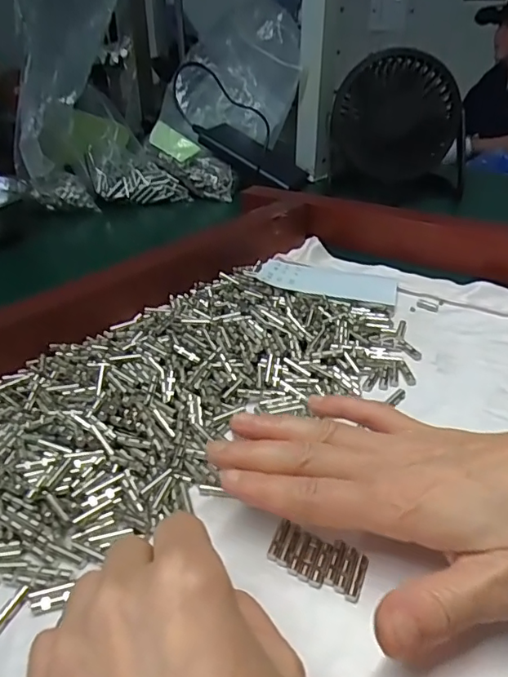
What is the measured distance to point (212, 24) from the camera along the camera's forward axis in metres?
0.738

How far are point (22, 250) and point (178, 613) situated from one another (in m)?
0.530

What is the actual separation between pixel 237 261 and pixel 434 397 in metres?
0.212

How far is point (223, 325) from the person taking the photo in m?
0.355

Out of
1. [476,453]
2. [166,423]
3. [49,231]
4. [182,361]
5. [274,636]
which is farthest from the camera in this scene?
[49,231]

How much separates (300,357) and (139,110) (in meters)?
0.588

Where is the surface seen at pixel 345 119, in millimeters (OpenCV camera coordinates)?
(91, -218, 554)

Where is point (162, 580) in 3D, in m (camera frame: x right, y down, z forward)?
(-0.023, 0.061, 0.132)

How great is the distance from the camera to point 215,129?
26.80 inches

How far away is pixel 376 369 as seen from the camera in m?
0.332

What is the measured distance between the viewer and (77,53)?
0.539 metres

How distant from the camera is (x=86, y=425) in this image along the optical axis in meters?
0.279

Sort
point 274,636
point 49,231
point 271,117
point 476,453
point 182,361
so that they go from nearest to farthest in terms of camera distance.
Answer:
point 274,636 → point 476,453 → point 182,361 → point 49,231 → point 271,117

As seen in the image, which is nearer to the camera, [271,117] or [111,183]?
[111,183]

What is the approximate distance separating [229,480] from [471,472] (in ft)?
0.309

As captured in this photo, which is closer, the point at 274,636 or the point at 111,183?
the point at 274,636

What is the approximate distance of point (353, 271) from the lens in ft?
1.487

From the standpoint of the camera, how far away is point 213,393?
30.8cm

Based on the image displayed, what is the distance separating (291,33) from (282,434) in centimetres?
60.2

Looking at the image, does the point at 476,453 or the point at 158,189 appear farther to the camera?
the point at 158,189

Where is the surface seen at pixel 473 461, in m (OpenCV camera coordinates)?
(0.082, 0.046, 0.201)

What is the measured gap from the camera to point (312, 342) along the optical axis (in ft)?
1.123

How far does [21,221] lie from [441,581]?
1.773 ft
